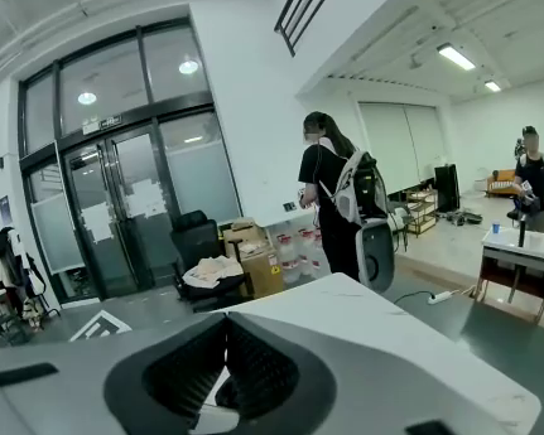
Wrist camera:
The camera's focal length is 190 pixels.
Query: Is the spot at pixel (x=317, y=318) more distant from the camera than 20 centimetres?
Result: yes
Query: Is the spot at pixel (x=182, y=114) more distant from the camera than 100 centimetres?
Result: yes
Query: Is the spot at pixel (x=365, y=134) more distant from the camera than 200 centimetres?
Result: yes
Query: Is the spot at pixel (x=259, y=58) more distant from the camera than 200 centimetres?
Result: yes
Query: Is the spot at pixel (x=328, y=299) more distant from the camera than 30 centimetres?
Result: yes
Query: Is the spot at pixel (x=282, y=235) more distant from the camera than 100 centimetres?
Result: yes
